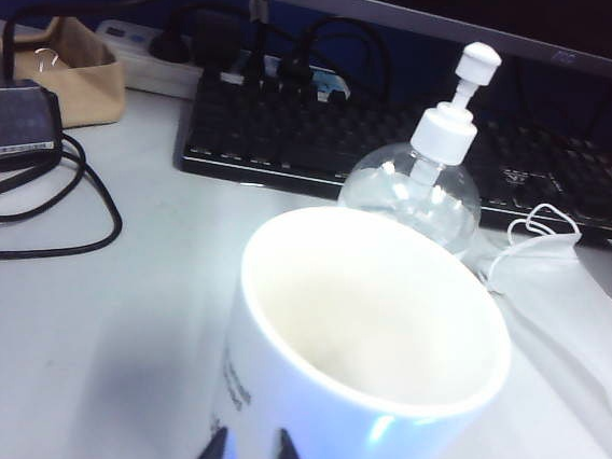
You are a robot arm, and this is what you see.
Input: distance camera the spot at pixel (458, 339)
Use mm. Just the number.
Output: 164
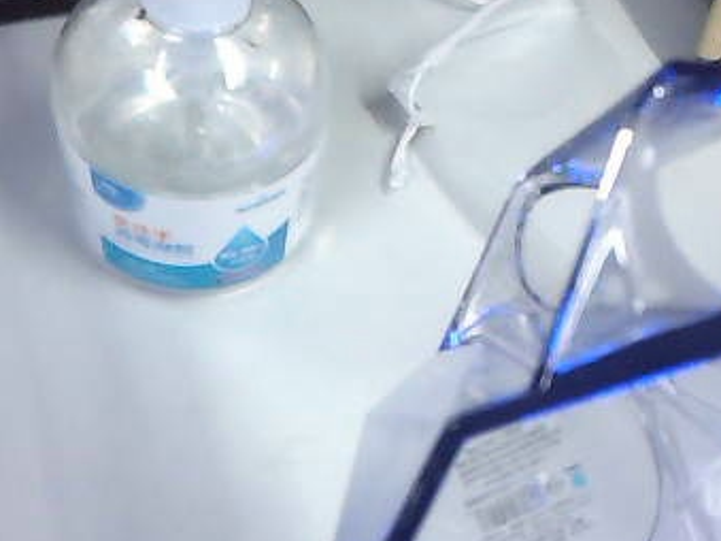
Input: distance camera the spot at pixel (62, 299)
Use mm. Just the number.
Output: 337
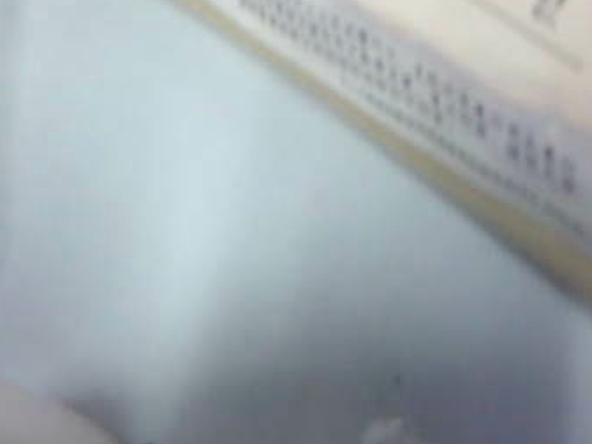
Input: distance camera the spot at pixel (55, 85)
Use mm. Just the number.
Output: 206
